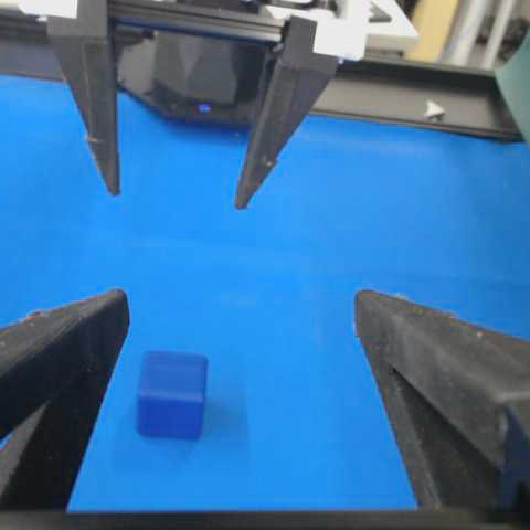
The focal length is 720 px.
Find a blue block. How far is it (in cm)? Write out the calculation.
Position in the image: (173, 378)
Edge pixels: (168, 436), (175, 354)
Apparent size = √((175 − 168)² + (436 − 354)²) = 82 px
Real size ≈ 5.1 cm
Distance = focal length × real size / apparent size = 720 × 5.1 / 82 = 44.8 cm
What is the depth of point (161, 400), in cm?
42.0
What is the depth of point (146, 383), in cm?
42.1
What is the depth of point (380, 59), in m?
0.887
